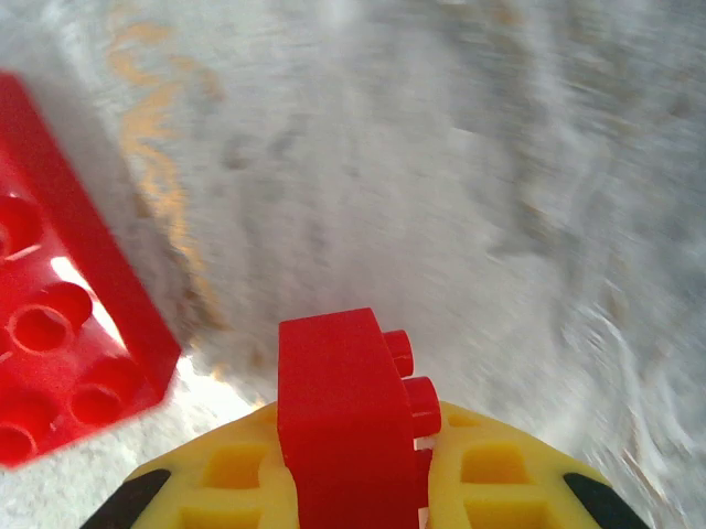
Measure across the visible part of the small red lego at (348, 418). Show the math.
Actual size ≈ 2.6 cm
Endpoints: (277, 418), (439, 418)
Size in the image = 439 − 277 = 162 px
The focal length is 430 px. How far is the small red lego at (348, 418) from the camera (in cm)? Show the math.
Depth = focal length × actual size ÷ size in the image = 430 × 2.6 ÷ 162 = 6.9 cm
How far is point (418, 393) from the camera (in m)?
0.072
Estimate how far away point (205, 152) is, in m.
0.086
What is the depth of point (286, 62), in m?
0.084
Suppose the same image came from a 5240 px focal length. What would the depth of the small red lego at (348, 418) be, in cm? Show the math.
Depth = focal length × actual size ÷ size in the image = 5240 × 2.6 ÷ 162 = 84.1 cm
